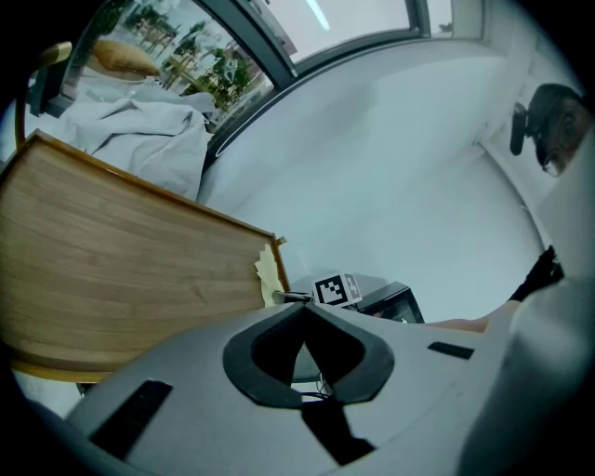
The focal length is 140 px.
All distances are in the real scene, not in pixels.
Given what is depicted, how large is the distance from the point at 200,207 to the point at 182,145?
0.233 metres

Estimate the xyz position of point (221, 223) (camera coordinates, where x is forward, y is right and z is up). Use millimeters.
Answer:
(309, -186, 29)

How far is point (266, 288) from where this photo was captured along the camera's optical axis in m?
0.333

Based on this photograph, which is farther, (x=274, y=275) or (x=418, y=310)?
(x=418, y=310)

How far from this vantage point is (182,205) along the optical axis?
0.750 feet

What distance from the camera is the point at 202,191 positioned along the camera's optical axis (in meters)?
0.530

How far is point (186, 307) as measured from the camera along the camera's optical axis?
0.168 m

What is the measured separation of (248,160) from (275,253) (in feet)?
1.060

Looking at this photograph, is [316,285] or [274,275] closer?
[316,285]

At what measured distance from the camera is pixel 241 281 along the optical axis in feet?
0.939

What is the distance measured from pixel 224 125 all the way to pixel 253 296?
2.629 feet

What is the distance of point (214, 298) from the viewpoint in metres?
0.215

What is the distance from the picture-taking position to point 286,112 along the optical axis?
1.244 ft

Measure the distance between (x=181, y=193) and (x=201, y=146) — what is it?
15.9cm

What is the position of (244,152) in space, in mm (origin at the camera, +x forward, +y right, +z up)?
(433, -193, 296)

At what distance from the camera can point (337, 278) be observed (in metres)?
0.254

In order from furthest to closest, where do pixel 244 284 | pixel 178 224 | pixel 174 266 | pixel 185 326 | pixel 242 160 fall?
pixel 242 160, pixel 244 284, pixel 178 224, pixel 174 266, pixel 185 326

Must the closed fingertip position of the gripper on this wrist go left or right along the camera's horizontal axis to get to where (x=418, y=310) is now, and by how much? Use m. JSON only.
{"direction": "right", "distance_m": 0.639}

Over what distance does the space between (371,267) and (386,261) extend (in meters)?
0.127

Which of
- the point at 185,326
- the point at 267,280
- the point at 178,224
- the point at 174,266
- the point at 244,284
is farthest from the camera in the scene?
the point at 267,280

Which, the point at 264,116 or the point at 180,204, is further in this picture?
the point at 264,116

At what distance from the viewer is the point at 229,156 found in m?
0.479

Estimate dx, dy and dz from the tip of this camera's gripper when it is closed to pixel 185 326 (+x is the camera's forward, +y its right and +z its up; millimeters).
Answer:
(41, -176, -81)

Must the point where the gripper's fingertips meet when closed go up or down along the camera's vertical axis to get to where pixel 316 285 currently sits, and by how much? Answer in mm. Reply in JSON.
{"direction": "down", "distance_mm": 44}

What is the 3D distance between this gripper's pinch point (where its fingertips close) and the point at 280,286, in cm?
27.9

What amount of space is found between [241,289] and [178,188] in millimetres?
347

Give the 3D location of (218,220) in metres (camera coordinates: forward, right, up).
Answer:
(0.301, -0.192, 0.035)
